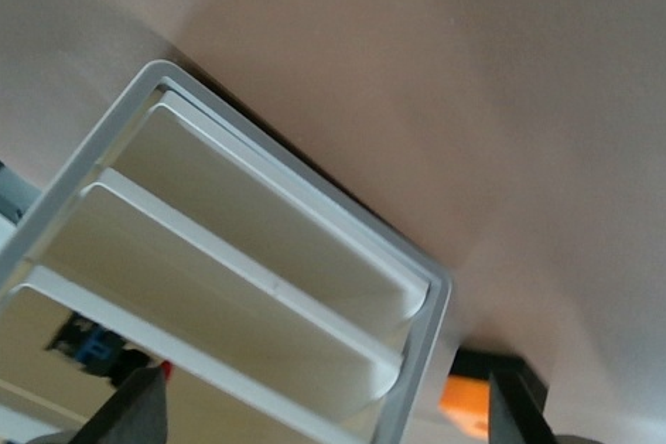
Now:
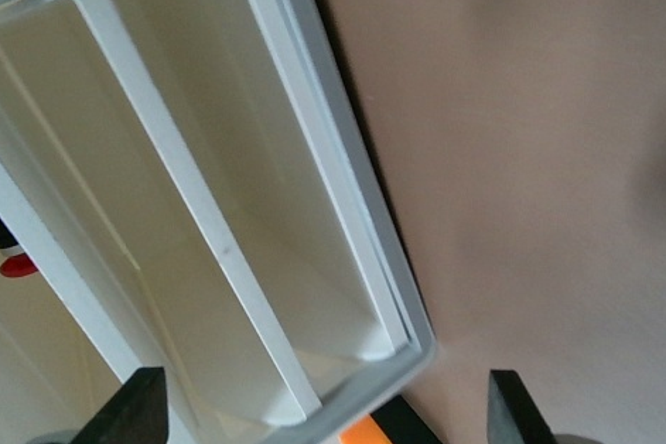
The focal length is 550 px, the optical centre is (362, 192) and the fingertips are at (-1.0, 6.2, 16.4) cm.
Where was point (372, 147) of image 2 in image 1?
[321, 170]
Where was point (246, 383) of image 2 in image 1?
[347, 386]
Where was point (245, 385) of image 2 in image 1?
[347, 388]
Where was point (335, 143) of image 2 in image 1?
[296, 179]
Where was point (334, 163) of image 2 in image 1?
[304, 193]
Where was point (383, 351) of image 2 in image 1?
[419, 302]
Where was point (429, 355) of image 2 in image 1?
[449, 282]
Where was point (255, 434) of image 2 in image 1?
[375, 410]
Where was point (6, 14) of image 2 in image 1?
[65, 217]
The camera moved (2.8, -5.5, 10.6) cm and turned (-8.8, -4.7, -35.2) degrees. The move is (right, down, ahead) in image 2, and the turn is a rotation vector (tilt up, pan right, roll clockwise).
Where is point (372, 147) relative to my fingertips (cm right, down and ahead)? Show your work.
In image 1: (321, 170)
Lens distortion: small
Corrected for the turn = (321, 170) rotated by (8.8, 4.7, 35.2) degrees = (409, 83)
Disparity in y = 83 - 147 = -64 px
Pixels from centre = 83 - 192 = -109 px
Depth = (focal length * move down - pixels from centre * move ahead) / disparity = (550 * (-5.5) - (-109) * 10.6) / (-64) = (-3025 - (-1155.4)) / (-64) = -1869.6 / (-64) = 29.2 cm
Right of the camera = (x - centre x) * depth / focal length = (372 - 362) * 29.2 / 550 = 0.5 cm
Down from the camera = (y - centre y) * depth / focal length = (147 - 192) * 29.2 / 550 = -2.4 cm
Offset = (right, down, depth) - fingertips = (0.5, -2.4, 29.2) - (-1.0, 6.2, 16.4) = (1.5, -8.6, 12.8) cm
If I closed now, would that point be between the fingertips? no
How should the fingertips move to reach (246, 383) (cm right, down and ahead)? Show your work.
In image 1: (347, 386)
Lens distortion: small
Corrected for the turn = (347, 386) rotated by (8.8, 4.7, 35.2) degrees = (309, 271)
Disparity in y = 271 - 383 = -112 px
Pixels from centre = 271 - 192 = 79 px
Depth = (focal length * move down - pixels from centre * move ahead) / disparity = (550 * (-5.5) - 79 * 10.6) / (-112) = (-3025 - 837.4) / (-112) = -3862.4 / (-112) = 34.5 cm
Right of the camera = (x - centre x) * depth / focal length = (246 - 362) * 34.5 / 550 = -7.3 cm
Down from the camera = (y - centre y) * depth / focal length = (383 - 192) * 34.5 / 550 = 12.0 cm
Offset = (right, down, depth) - fingertips = (-7.3, 12.0, 34.5) - (-1.0, 6.2, 16.4) = (-6.3, 5.8, 18.1) cm
If I closed now, would that point be between the fingertips? no
